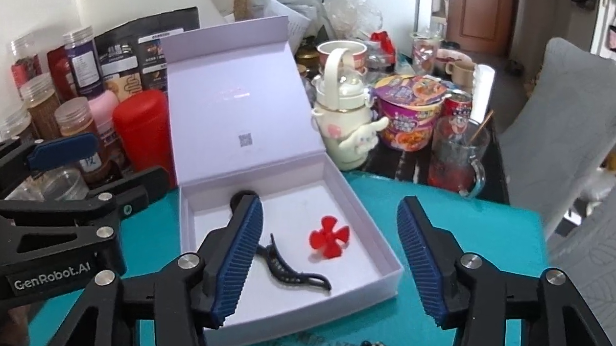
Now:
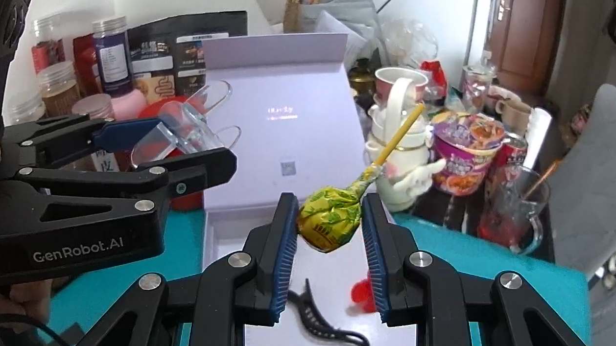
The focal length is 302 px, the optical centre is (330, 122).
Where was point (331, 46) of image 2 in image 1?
[275, 28]
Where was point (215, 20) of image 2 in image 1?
[171, 19]
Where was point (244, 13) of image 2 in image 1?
[195, 9]
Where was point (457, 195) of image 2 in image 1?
[408, 151]
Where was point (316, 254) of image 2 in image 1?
[277, 213]
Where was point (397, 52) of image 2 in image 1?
[343, 26]
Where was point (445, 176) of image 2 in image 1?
[393, 134]
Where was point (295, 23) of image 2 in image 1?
[245, 11]
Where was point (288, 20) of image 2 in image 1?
[238, 10]
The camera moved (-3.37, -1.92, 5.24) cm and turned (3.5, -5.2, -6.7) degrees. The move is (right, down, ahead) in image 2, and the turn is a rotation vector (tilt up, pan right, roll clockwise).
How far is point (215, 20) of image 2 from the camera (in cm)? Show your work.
Same point in image 1: (171, 19)
Lens distortion: too large to triangulate
Depth ≈ 42.6 cm
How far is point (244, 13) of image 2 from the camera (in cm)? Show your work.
Same point in image 1: (195, 9)
Lens distortion: too large to triangulate
Depth ≈ 43.3 cm
